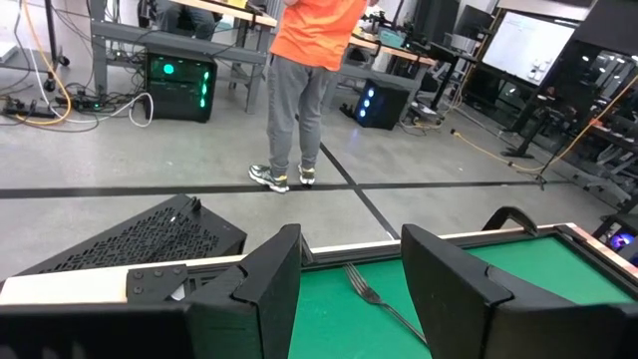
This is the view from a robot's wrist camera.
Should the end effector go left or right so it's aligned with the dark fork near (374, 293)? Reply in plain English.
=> Right, no doubt.
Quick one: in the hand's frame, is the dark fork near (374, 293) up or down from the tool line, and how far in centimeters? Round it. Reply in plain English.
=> About 25 cm down.
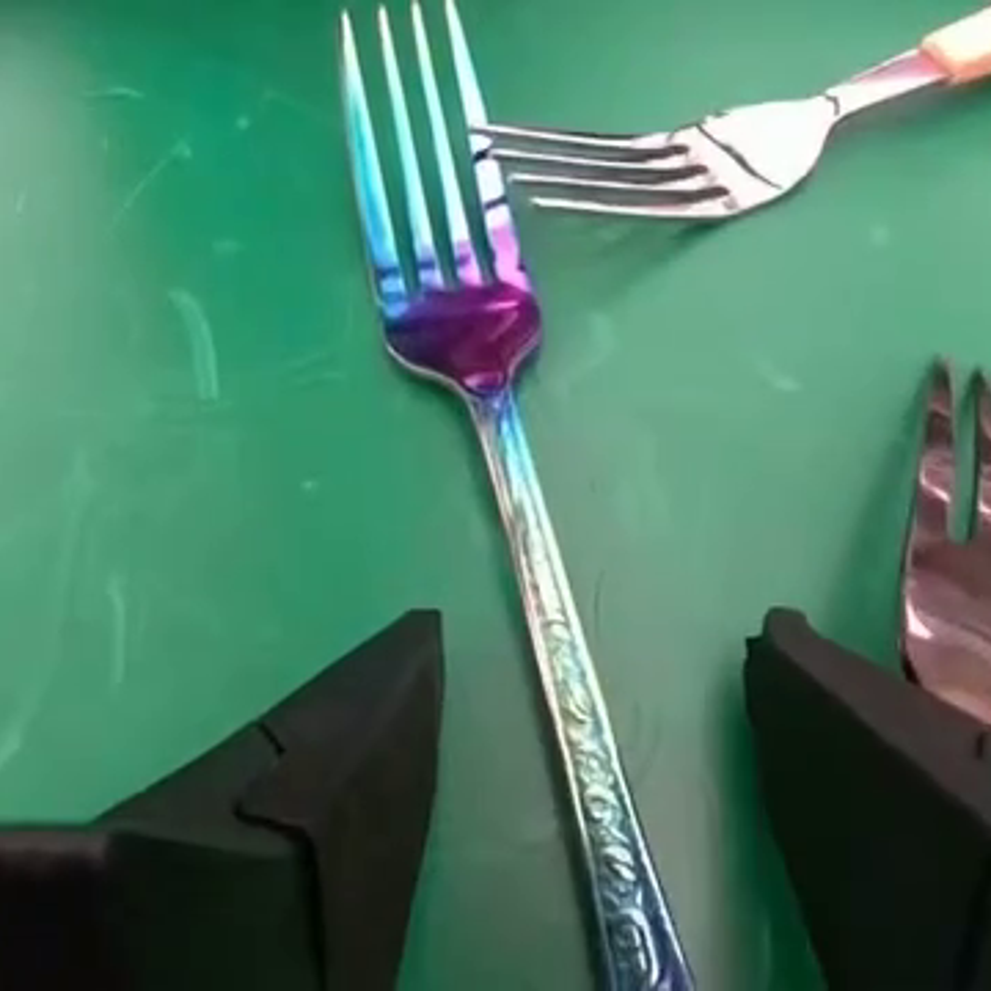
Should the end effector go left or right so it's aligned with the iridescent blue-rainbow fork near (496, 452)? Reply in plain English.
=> Left, no doubt.
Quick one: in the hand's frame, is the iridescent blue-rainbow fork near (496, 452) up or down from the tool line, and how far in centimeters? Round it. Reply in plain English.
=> About 2 cm up.
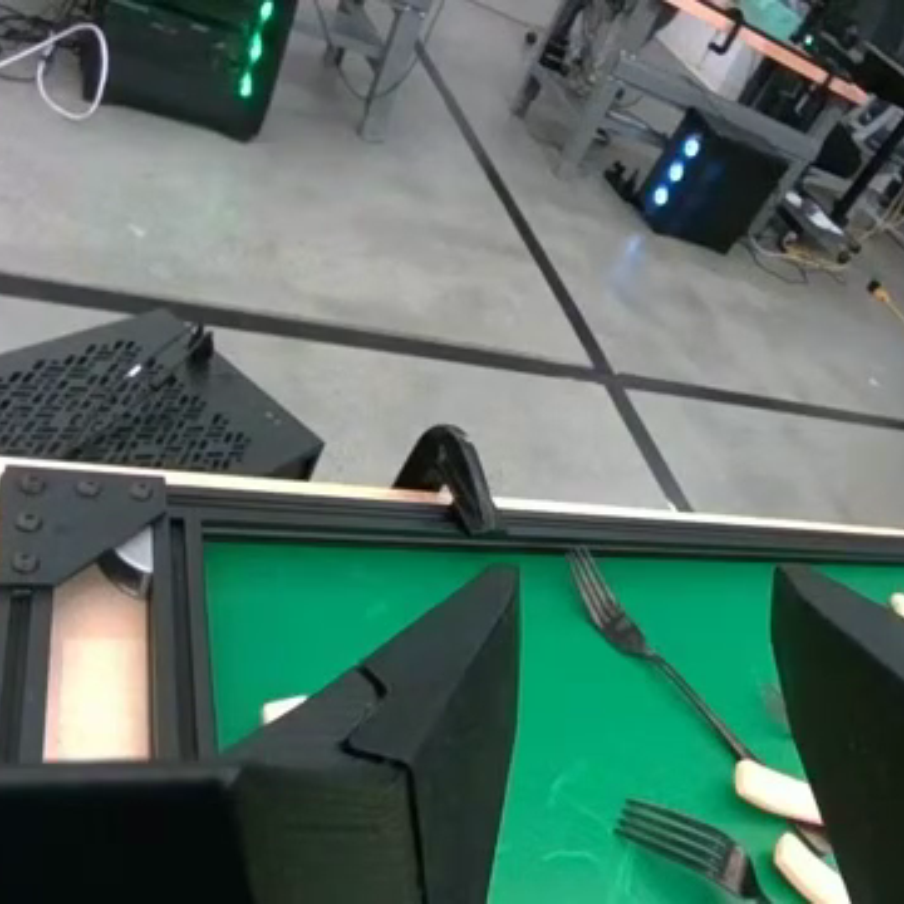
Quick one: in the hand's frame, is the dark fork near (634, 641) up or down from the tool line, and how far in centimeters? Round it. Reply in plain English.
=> About 20 cm down.
